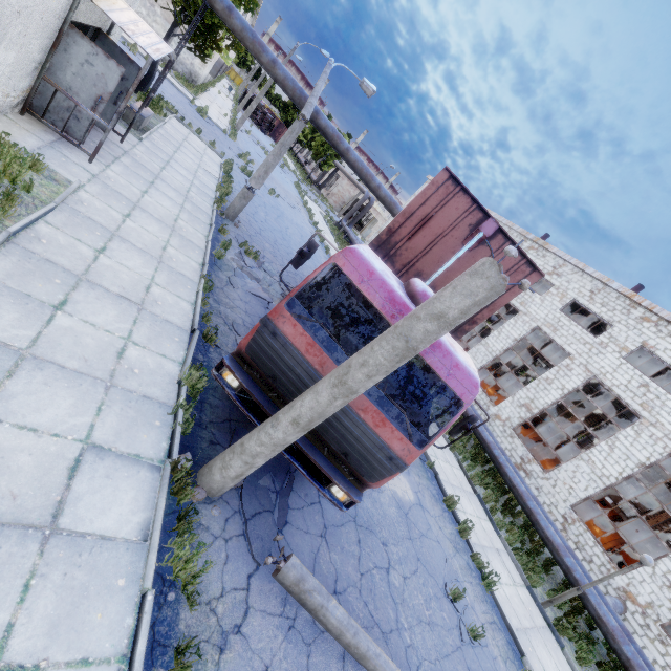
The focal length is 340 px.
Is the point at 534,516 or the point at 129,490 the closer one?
the point at 129,490

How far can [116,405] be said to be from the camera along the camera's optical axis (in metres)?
4.66

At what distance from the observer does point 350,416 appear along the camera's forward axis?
458 centimetres

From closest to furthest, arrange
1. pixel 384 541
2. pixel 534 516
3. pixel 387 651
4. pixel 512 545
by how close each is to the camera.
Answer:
1. pixel 387 651
2. pixel 384 541
3. pixel 512 545
4. pixel 534 516

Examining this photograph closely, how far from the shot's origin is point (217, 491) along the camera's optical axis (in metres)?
4.69

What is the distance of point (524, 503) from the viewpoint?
13508mm

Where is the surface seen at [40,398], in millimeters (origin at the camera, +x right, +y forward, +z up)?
(-3522, 4004, -757)

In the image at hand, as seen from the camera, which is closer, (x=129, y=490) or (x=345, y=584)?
(x=129, y=490)

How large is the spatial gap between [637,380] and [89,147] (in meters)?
23.9

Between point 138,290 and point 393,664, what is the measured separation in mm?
7456

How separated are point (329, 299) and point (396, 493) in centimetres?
571

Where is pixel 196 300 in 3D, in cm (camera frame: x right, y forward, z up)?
(-321, 776, 81)

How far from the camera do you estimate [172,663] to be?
3.29 metres

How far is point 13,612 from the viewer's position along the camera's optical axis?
2775 millimetres

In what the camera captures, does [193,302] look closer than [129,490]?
No

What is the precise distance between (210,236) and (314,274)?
7.33 meters

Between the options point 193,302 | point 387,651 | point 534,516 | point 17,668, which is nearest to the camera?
point 17,668

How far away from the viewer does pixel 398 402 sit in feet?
17.3

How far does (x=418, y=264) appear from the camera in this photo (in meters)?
7.68

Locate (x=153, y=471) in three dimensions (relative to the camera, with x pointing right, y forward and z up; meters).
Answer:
(-2.39, 4.41, -1.78)

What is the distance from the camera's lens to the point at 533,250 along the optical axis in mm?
24109

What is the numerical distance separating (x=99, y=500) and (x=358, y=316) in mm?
4784

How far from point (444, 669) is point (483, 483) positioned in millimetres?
9240
